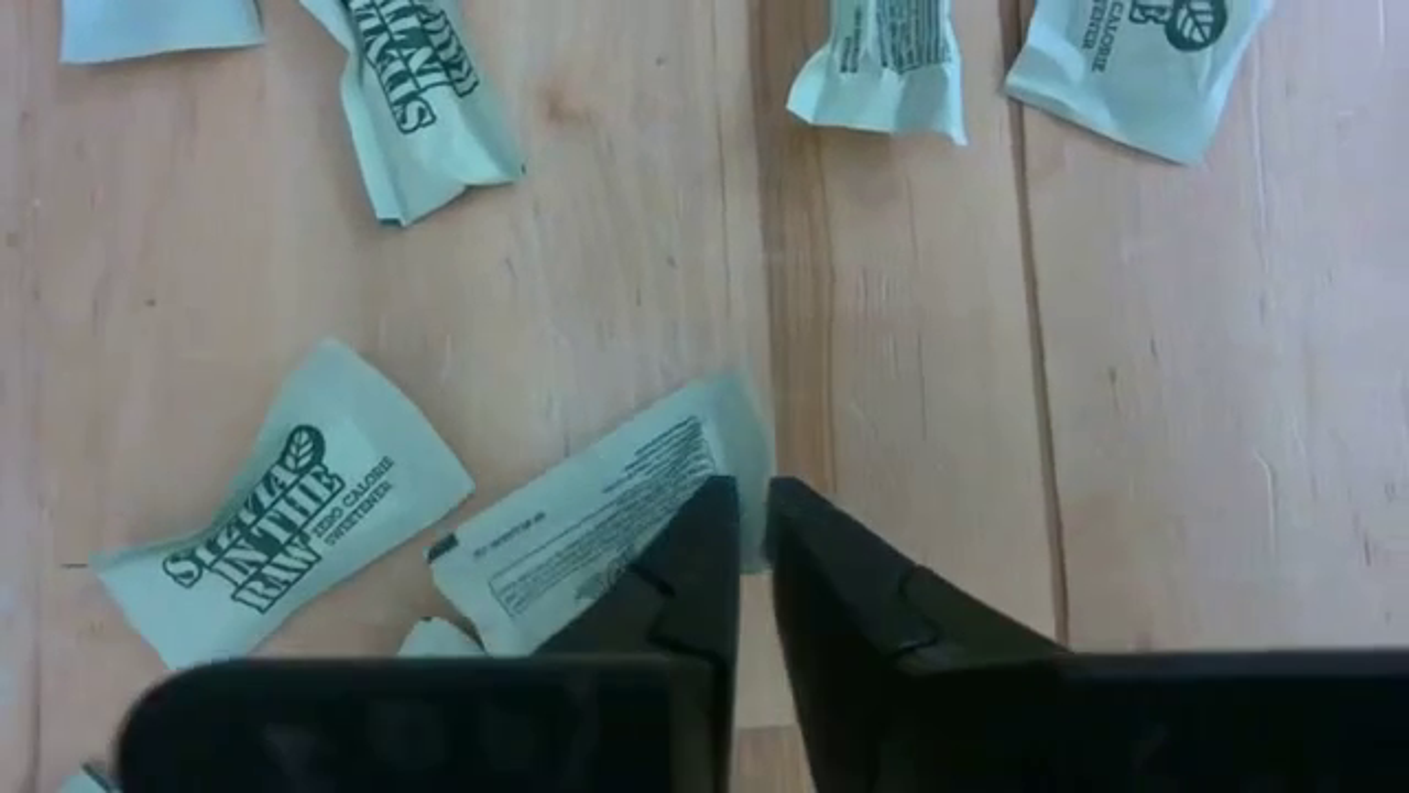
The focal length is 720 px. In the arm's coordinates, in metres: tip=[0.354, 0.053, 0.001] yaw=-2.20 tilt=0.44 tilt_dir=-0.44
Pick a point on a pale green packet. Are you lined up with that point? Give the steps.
Pale green packet: pixel (877, 84)
Spot straight below the gripper: (769, 509)
Gap right in the picture: about 0.017 m
Gap up in the picture: about 0.068 m
Picture right, in the arm's axes = (cos(yaw), sin(yaw)) = (cos(-2.20), sin(-2.20)) = (-0.589, -0.808)
Picture up, in the arm's axes = (-sin(yaw), cos(yaw)) = (0.808, -0.589)
Move = gap right * picture right + gap up * picture up = 0.017 * (-0.589, -0.808) + 0.068 * (0.808, -0.589) = (0.045, -0.054) m
Target = tip + move = (0.354, 0.053) + (0.045, -0.054) = (0.399, -0.001) m
Distance to move = sqrt(0.045^2 + (-0.054)^2) = 0.070 m
Lined up (within 0.02 m)? 0.070 >= 0.02, so no
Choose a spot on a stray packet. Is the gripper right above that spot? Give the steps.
Stray packet: pixel (348, 481)
Spot straight below the gripper: (769, 509)
Gap right in the picture: about -0.071 m
Gap up in the picture: about 0.004 m
Picture right, in the arm's axes = (cos(yaw), sin(yaw)) = (cos(-2.20), sin(-2.20)) = (-0.589, -0.808)
Picture up, in the arm's axes = (-sin(yaw), cos(yaw)) = (0.808, -0.589)
Move = gap right * picture right + gap up * picture up = -0.071 * (-0.589, -0.808) + 0.004 * (0.808, -0.589) = (0.045, 0.055) m
Target = tip + move = (0.354, 0.053) + (0.045, 0.055) = (0.399, 0.108) m
Distance to move = sqrt(0.045^2 + 0.055^2) = 0.071 m
Lined up (within 0.02 m)? 0.071 >= 0.02, so no
